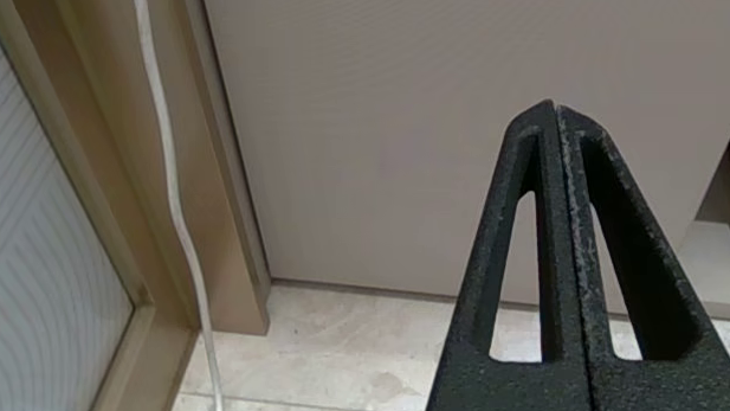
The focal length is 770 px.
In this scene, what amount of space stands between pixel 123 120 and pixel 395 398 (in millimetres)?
380

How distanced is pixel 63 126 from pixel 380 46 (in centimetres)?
23.8

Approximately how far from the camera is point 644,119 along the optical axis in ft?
1.94

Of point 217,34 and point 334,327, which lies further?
point 334,327

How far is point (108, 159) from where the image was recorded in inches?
25.84

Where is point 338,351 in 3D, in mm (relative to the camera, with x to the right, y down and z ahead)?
(-24, 154, 840)

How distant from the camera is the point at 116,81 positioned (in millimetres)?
608

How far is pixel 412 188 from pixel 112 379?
12.67 inches

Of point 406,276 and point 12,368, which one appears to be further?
point 406,276

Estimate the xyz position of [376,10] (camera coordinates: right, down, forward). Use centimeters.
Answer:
(1.0, -14.4, 56.6)

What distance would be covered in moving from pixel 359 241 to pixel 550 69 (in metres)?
0.33

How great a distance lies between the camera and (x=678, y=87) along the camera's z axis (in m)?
0.56

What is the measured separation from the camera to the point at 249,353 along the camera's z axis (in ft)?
2.81

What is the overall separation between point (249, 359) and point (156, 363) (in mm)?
95

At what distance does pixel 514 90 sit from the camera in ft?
1.98

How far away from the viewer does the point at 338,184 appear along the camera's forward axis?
0.75 metres

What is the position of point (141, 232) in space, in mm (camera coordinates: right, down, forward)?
(-198, 23, 737)

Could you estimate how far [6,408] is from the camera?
0.60m

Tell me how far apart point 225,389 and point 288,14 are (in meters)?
0.42

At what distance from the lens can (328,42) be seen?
0.60 meters

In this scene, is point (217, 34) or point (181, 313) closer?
point (217, 34)
